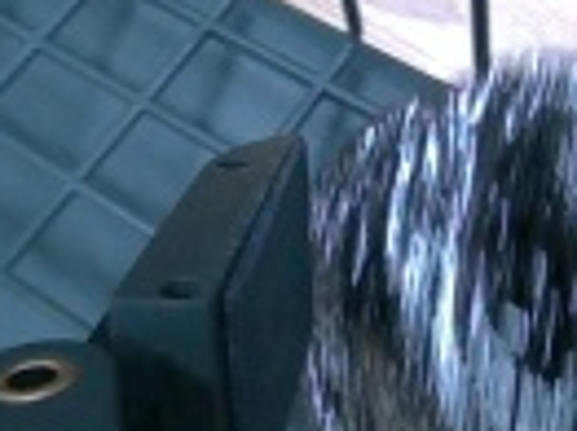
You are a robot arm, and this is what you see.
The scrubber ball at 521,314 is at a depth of 3.3 inches.
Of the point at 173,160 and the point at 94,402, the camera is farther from the point at 173,160.
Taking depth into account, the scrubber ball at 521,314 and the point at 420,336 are 0.4 inches apart.
